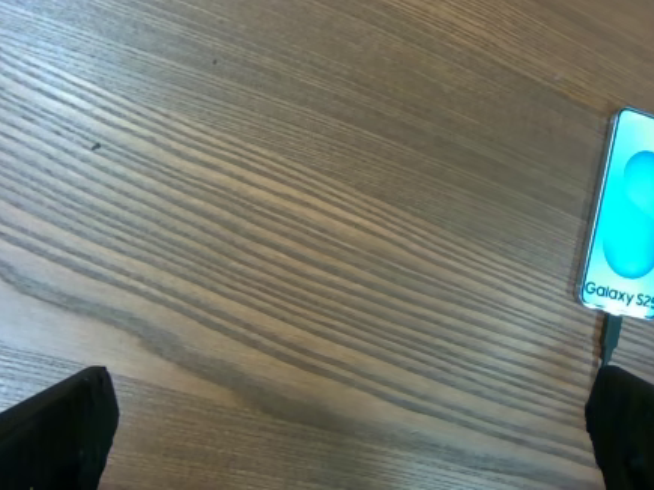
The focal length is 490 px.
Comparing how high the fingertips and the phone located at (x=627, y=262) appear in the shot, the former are lower.
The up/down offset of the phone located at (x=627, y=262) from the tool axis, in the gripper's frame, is 10.9 cm down.
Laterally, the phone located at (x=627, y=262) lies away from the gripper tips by 19.6 cm right.
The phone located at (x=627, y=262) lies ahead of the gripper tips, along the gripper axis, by 23.1 cm.
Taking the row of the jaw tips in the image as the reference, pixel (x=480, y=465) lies below it.
